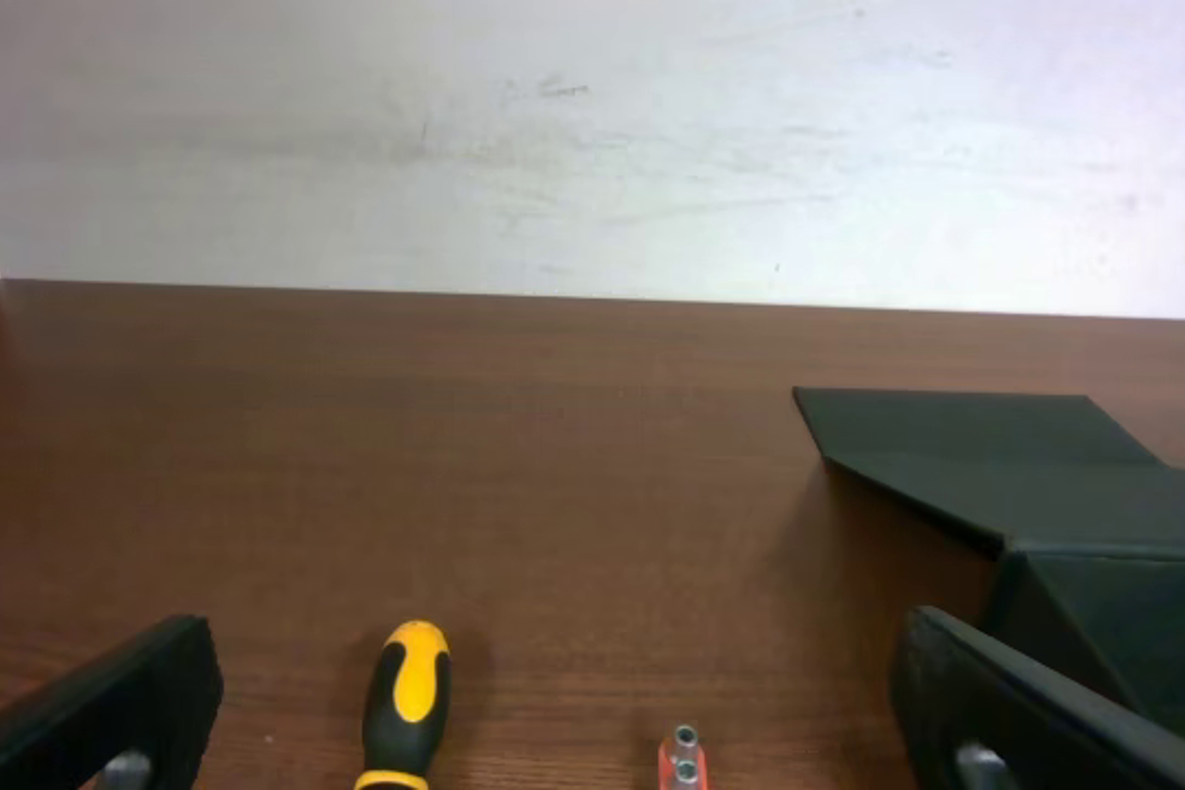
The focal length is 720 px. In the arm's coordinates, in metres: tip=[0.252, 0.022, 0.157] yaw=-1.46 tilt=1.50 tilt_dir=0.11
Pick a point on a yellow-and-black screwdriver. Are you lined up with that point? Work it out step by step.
Yellow-and-black screwdriver: pixel (409, 692)
Going straight down, the gripper lands: below the picture
Offset right in the picture ~ -0.050 m
Offset up in the picture ~ 0.096 m
Picture right, in the arm's axes = (cos(yaw), sin(yaw)) = (cos(-1.46), sin(-1.46)) = (0.111, -0.994)
Picture up, in the arm's axes = (-sin(yaw), cos(yaw)) = (0.994, 0.111)
Move = offset right * picture right + offset up * picture up = -0.050 * (0.111, -0.994) + 0.096 * (0.994, 0.111) = (0.090, 0.060) m
New position = tip + move = (0.252, 0.022) + (0.090, 0.060) = (0.342, 0.082) m
Distance to move = sqrt(0.090**2 + 0.060**2) = 0.108 m
Lined up (within 0.02 m)? 0.108 >= 0.02, so no
